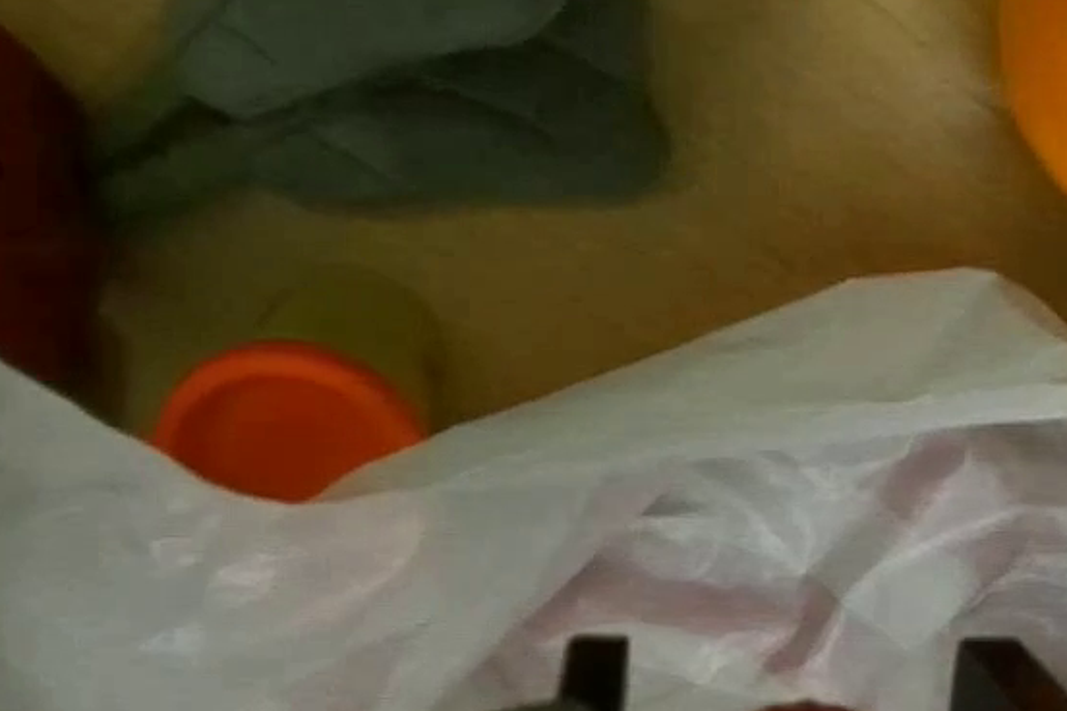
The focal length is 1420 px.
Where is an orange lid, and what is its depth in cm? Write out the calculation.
Pixel: (287, 416)
Edges: (178, 386), (387, 455)
Size in pixels = √((387 - 178)² + (455 - 386)²) = 220 px
Actual size ≈ 3.8 cm
Depth = focal length × actual size / size in pixels = 1420 × 3.8 / 220 = 24.5 cm
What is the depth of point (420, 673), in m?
0.295
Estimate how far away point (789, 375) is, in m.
0.242
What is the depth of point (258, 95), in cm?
23.9
